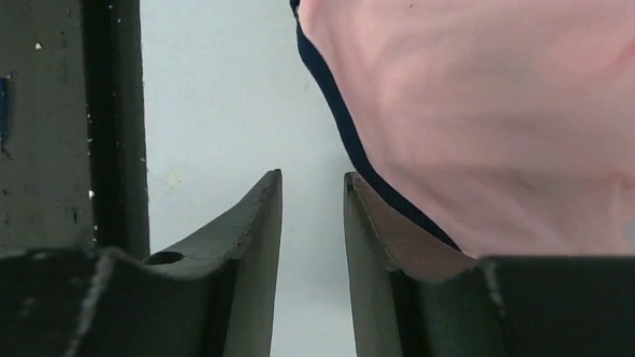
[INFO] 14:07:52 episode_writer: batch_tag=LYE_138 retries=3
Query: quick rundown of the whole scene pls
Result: A piece of pink fabric with a dark navy edge lies on a white surface, on the right side of the view. Two black gripper fingers reach in from the bottom. Along the left there's a dark strip and a darker area past the edge of the white surface.
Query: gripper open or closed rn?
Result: The gripper is open, with a gap between its fingertips.
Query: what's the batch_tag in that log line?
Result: LYE_138
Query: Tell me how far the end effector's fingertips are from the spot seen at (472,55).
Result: 8.9 cm
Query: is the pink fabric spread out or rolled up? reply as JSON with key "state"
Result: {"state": "spread out"}
